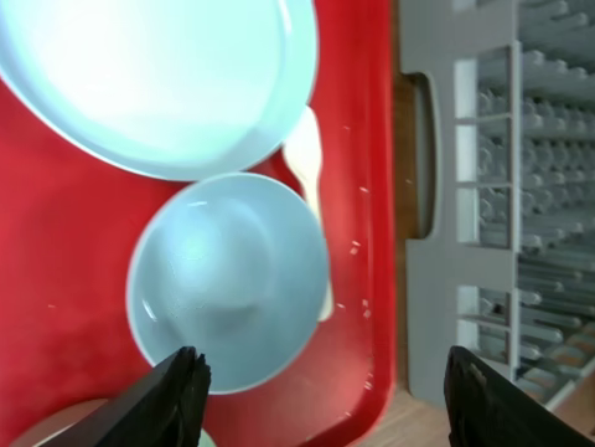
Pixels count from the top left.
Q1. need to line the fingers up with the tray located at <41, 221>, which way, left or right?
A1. left

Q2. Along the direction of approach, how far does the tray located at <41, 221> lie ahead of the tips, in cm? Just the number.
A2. 10.6

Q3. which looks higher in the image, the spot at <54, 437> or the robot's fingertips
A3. the robot's fingertips

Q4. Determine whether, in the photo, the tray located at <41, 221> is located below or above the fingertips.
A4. above

